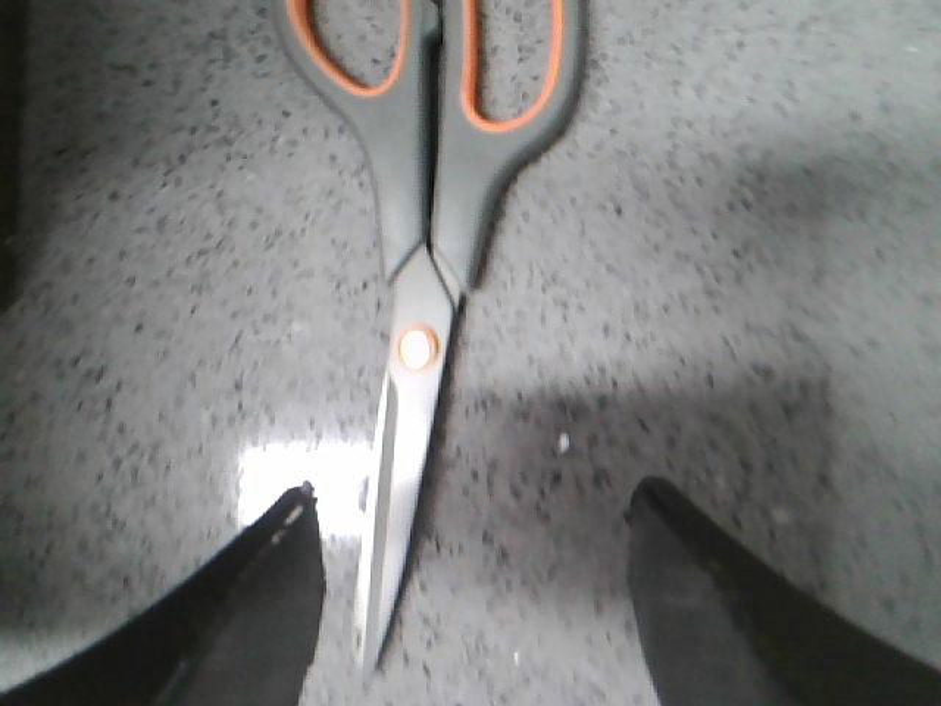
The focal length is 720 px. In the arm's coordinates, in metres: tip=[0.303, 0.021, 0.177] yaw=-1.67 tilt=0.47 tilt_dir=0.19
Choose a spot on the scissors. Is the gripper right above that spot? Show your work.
Scissors: pixel (419, 219)
Where the gripper would land: (516, 486)
Error right in the image ≈ -0.020 m
Error up in the image ≈ 0.067 m
Image right, in the arm's axes = (cos(yaw), sin(yaw)) = (cos(-1.67), sin(-1.67)) = (-0.099, -0.995)
Image up, in the arm's axes = (-sin(yaw), cos(yaw)) = (0.995, -0.099)
Move = error right × image right + error up × image up = -0.020 × (-0.099, -0.995) + 0.067 × (0.995, -0.099) = (0.069, 0.013) m
Target = tip + move = (0.303, 0.021) + (0.069, 0.013) = (0.372, 0.034) m
Length of the move = √(0.069² + 0.013²) = 0.070 m
Lined up (within 0.02 m)? 0.070 ≥ 0.02, so no
